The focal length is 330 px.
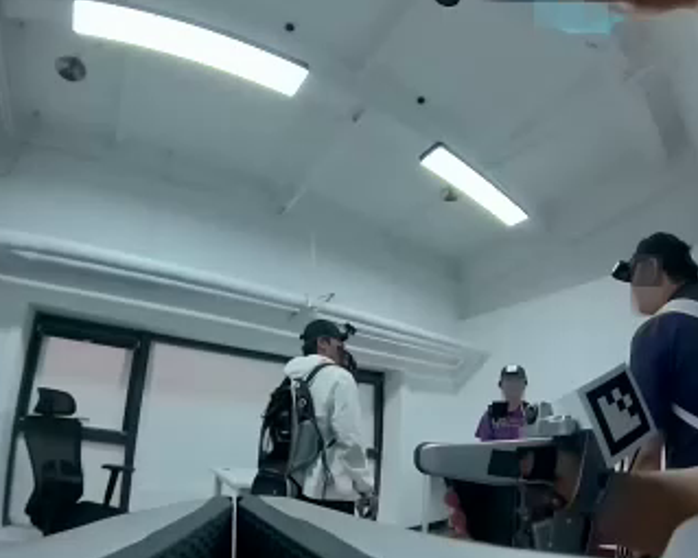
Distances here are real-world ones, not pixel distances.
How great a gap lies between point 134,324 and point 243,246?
119.7cm

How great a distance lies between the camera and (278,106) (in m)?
2.511

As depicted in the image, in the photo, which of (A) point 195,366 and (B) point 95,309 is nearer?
(B) point 95,309

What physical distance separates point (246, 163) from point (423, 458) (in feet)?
10.381

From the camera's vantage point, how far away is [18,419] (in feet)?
4.919

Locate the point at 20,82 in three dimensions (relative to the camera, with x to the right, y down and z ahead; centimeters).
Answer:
(-236.5, -175.2, 162.1)

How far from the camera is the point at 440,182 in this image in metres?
3.447

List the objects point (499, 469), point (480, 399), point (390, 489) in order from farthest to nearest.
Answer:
1. point (480, 399)
2. point (390, 489)
3. point (499, 469)

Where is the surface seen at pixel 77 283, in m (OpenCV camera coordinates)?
(-2.042, -0.037, 1.969)

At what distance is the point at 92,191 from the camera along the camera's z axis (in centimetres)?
213.7

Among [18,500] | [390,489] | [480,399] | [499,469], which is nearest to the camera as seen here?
[499,469]

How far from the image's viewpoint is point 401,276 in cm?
410.6

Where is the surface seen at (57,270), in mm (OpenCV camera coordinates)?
(-1925, -136, 1670)

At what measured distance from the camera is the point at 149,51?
186.4cm

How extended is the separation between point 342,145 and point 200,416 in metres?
2.650

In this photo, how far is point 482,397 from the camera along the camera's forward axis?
4016 mm

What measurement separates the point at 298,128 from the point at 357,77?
62.5 cm

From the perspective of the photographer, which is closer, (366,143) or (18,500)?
(18,500)

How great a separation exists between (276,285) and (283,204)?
2.983 ft

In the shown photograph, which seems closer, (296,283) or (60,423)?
(60,423)

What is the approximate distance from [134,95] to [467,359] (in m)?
4.461

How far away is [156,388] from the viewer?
234.2cm

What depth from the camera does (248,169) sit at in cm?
305.5
